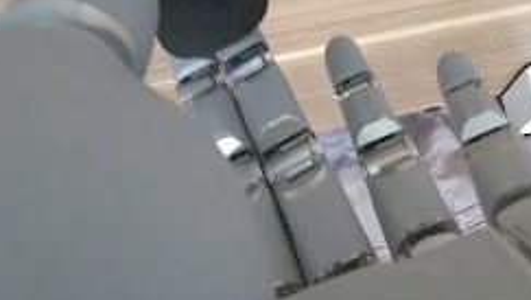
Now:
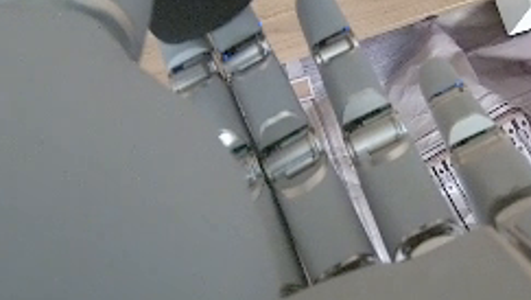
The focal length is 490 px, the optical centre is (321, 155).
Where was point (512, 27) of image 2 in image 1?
[517, 128]
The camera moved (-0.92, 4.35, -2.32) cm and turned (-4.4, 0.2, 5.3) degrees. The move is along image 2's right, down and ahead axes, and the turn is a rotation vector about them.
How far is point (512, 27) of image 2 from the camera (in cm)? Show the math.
Same point in image 1: (517, 128)
Lens distortion: small, but non-square pixels can throw off triangulation
Depth ≈ 52.3 cm
